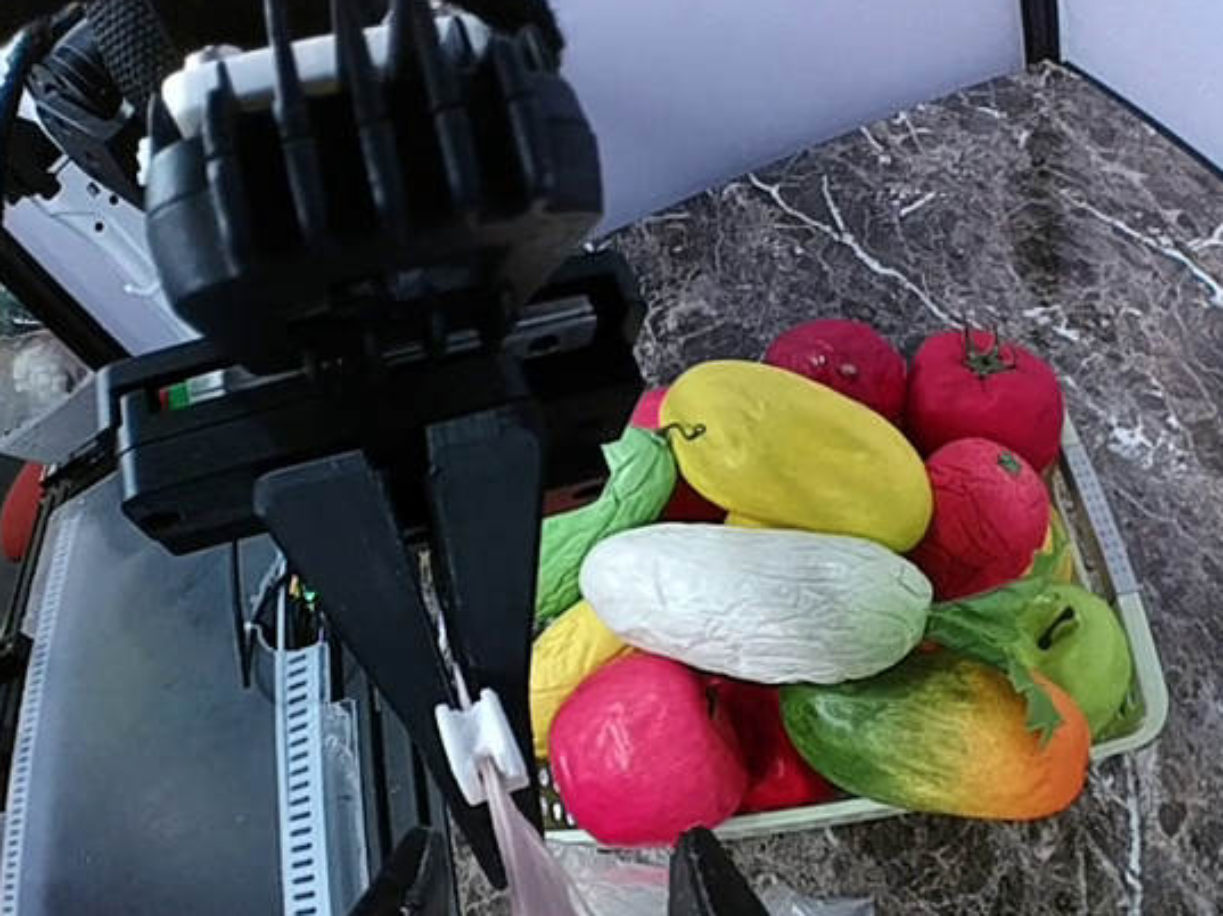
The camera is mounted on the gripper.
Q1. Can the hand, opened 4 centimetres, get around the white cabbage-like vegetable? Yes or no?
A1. no

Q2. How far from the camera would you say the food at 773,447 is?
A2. Somewhere near 27.3 centimetres.

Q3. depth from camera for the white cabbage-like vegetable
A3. 24.5 centimetres or so.

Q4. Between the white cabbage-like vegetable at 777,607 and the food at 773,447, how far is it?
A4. I get 6.0 centimetres.

